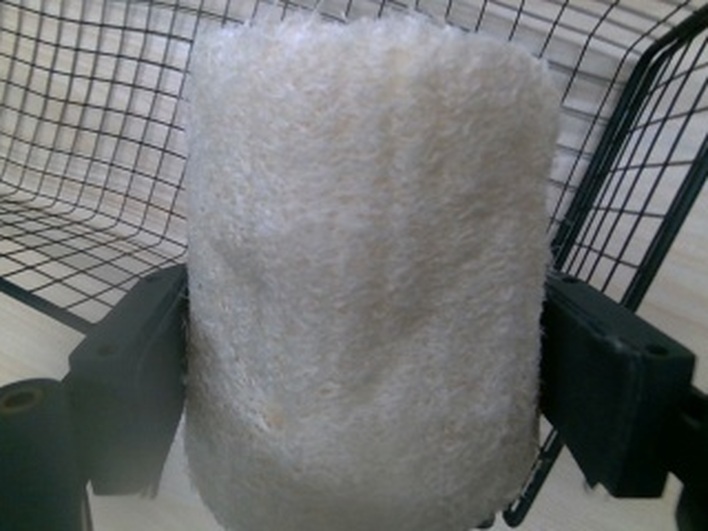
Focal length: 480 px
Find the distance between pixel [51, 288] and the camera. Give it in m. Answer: About 0.243 m.
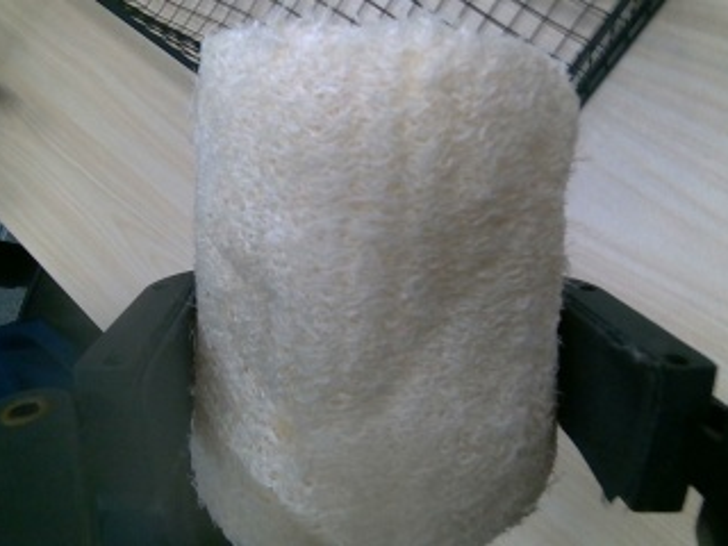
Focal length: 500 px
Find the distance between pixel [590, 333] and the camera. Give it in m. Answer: About 0.082 m.
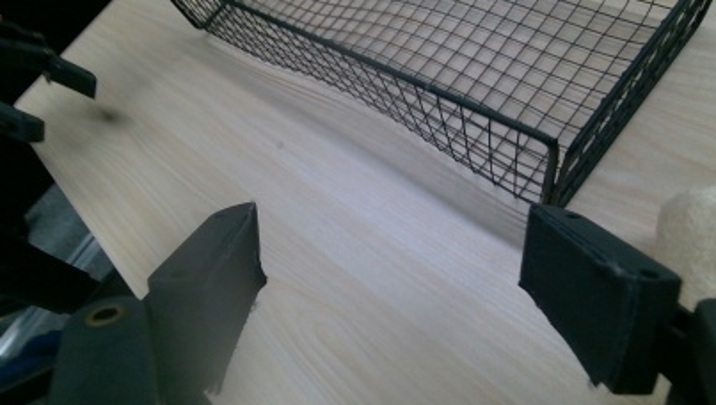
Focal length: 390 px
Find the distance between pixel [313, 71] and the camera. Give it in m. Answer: About 0.304 m.
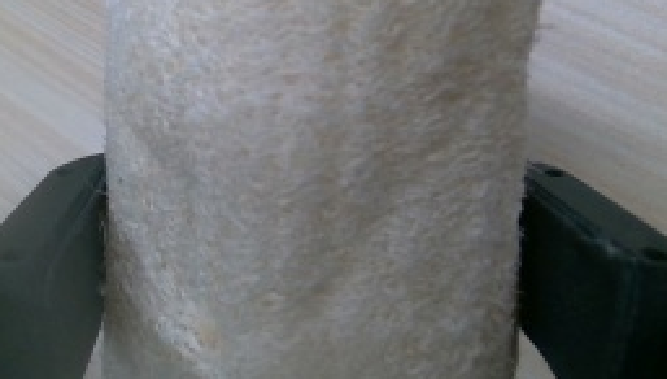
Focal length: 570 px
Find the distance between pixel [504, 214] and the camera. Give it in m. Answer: About 0.077 m.
